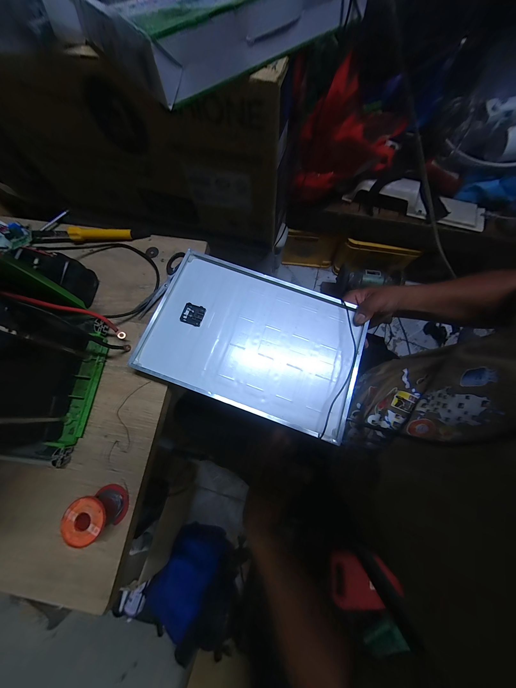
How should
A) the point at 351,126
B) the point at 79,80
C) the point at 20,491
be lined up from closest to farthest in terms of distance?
the point at 20,491 → the point at 79,80 → the point at 351,126

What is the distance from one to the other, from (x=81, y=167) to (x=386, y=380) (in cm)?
82.2

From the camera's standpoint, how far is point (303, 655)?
9.81 inches

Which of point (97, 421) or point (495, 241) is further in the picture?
point (495, 241)

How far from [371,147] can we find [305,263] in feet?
1.91

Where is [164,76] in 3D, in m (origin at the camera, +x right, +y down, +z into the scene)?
(-0.113, -0.324, 0.273)

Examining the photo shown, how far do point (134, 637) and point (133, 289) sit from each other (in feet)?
3.71

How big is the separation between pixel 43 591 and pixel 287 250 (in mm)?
1299

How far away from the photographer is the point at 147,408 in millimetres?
369

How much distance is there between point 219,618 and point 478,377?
1141 mm

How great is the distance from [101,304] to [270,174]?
1.374ft

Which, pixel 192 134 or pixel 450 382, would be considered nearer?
pixel 450 382

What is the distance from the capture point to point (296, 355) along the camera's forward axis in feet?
1.24

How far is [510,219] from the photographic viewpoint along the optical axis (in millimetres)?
833

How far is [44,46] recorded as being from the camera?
36.2 centimetres

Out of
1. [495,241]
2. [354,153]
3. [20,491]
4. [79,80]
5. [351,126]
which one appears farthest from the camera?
[495,241]

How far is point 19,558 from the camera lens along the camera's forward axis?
0.31m

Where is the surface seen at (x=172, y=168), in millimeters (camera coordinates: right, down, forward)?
(-188, -386, 494)

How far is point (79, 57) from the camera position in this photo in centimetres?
36.6

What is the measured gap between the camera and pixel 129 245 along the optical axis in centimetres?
45.9

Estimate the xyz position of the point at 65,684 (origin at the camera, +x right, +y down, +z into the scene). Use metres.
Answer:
(-0.527, 0.932, 0.617)

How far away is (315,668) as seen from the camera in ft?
0.79
